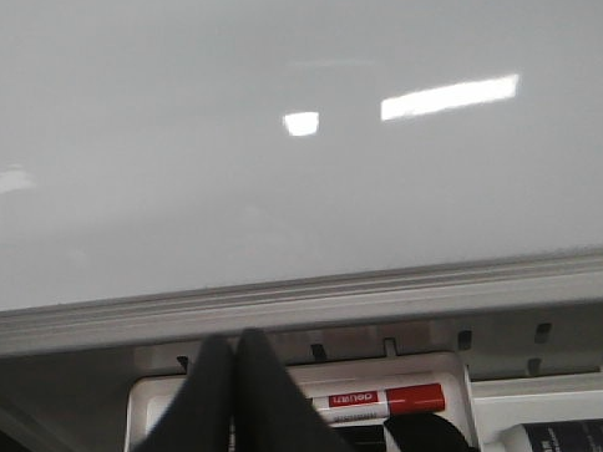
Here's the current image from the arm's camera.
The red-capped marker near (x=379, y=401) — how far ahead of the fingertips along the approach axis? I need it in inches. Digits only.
7.3
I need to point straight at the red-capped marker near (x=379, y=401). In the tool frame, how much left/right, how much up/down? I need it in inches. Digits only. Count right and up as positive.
+3.2, -5.9
